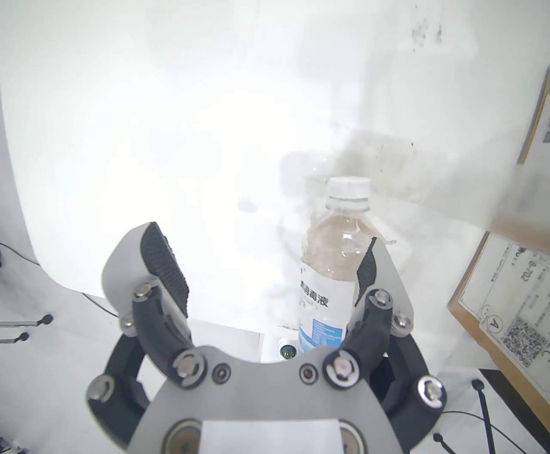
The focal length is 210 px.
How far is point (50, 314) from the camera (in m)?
1.233
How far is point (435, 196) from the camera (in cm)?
17.0
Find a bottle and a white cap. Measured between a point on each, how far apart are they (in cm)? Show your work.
Bottle: pixel (335, 246), depth ≈ 14.7 cm
White cap: pixel (354, 188), depth ≈ 13.3 cm
Offset across the image ≈ 4.0 cm
Depth offset = 14.7 - 13.3 = 1.4 cm
Total distance = √(offset across the image² + depth offset²) = √(4.0² + 1.4²) = 4.2 cm
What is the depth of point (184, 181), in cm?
19.5
